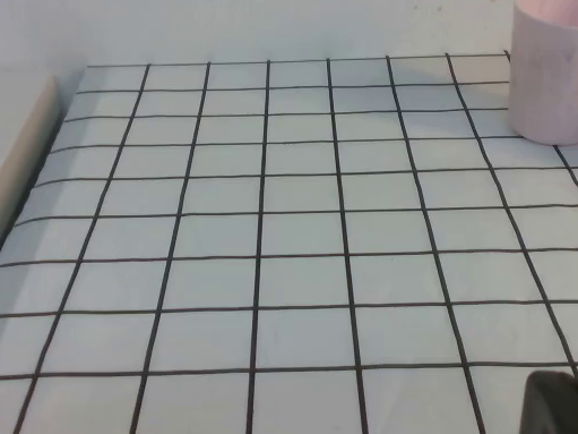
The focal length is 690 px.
(1) Report the depth value at the spot at 353,300.
Solution: 0.352 meters
(2) What distance is the spot at 134,217 from the camera at?
Solution: 0.414 meters
(3) What's the depth of the spot at 490,229 in this frame?
Solution: 0.394 meters
